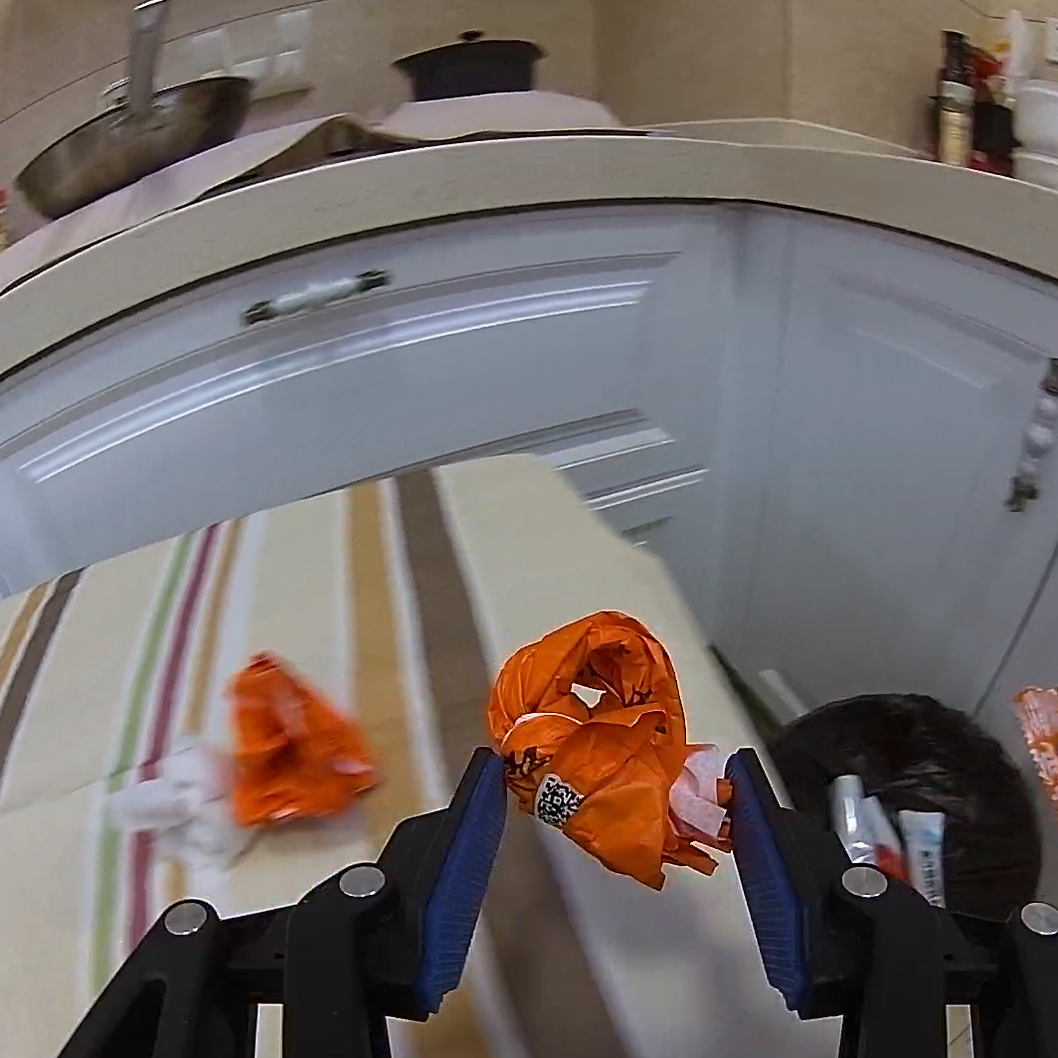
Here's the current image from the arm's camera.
I want to know how far the white bowl @ column 1032, row 167 is from the camera.
A. 19.1 inches B. 9.6 inches
Answer:
A
How wide is the orange bag @ column 596, row 773 from the gripper's point of view?
A. 2.0 inches B. 3.0 inches C. 1.4 inches D. 4.5 inches
Answer:
C
